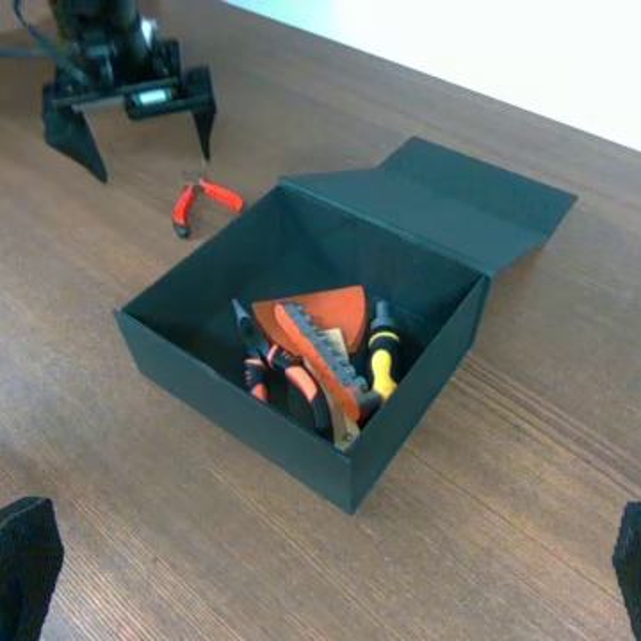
Would a move to the left bring the gripper in line with the yellow-and-black screwdriver at (383,328)? Return a boolean.
false

find the forward offset of the yellow-and-black screwdriver at (383,328) from the fingertips along the tool axis
Give it in centimeters. A rough figure will do.
35 centimeters

